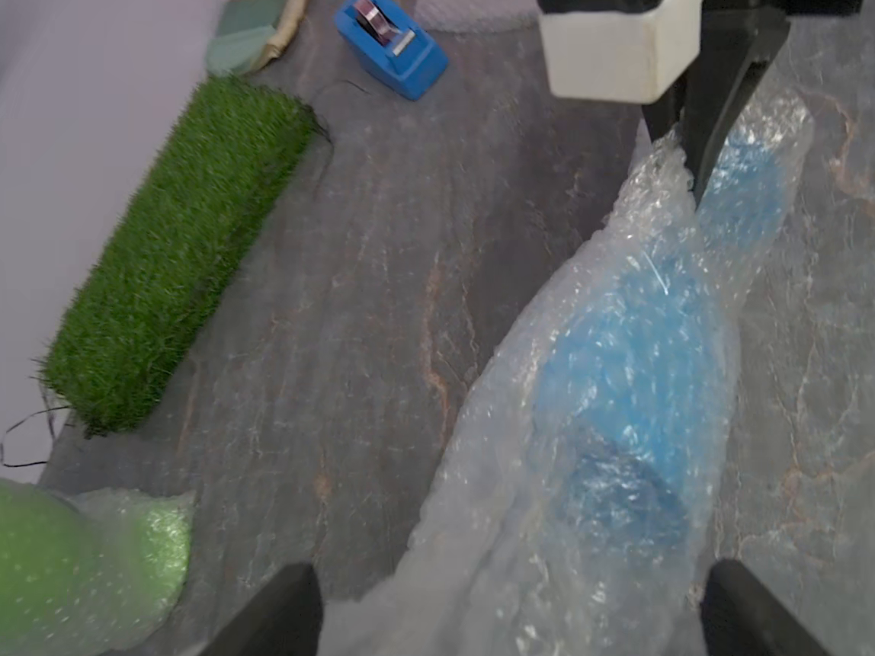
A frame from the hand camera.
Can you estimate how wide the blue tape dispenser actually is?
The width across the blue tape dispenser works out to 0.059 m.

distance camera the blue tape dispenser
Relative to the camera, the blue tape dispenser sits at a depth of 0.458 m.

